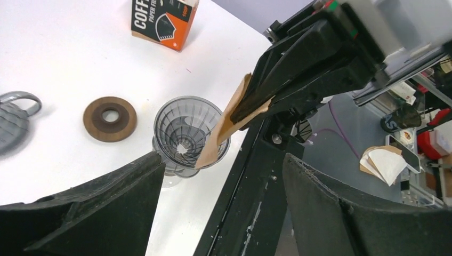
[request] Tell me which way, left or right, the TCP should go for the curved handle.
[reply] left
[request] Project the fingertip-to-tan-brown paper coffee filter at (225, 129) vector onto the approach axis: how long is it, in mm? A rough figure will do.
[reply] 62
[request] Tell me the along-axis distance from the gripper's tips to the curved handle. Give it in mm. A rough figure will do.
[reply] 184
